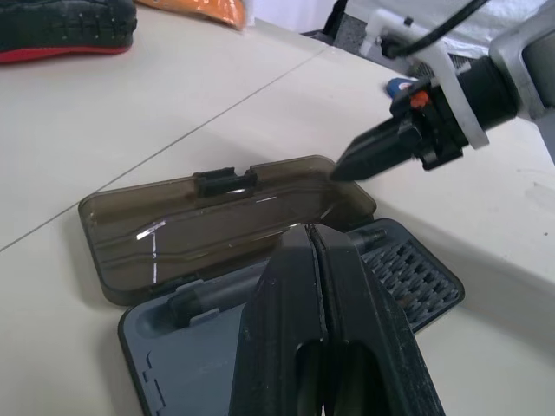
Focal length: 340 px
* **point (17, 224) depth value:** 21 cm
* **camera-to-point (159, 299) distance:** 18 cm
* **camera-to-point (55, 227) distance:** 21 cm
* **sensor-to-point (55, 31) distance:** 33 cm
